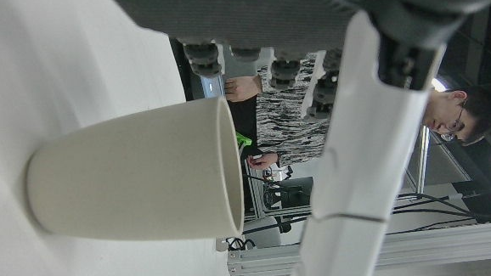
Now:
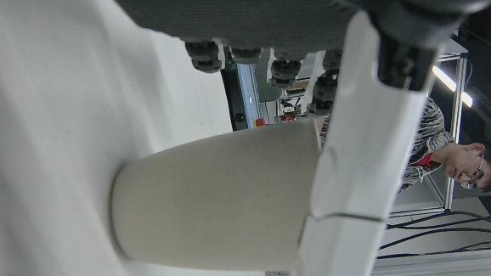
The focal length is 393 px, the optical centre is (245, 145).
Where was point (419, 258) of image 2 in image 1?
hidden
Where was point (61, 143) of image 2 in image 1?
out of view
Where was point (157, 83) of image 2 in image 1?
[90, 66]
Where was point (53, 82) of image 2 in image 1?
out of view
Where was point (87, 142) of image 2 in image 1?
out of view
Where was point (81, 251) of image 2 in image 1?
out of view
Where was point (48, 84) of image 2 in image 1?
out of view
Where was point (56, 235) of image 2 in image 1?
out of view
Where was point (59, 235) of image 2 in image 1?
out of view
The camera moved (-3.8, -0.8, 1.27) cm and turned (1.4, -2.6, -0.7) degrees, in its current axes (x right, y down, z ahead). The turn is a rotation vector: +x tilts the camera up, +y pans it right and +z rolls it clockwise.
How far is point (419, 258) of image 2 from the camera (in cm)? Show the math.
In image 1: hidden, so can't triangulate
Depth ≈ 68.7 cm
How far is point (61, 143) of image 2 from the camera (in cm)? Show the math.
In image 1: out of view, so can't triangulate
Depth ≈ 16.4 cm
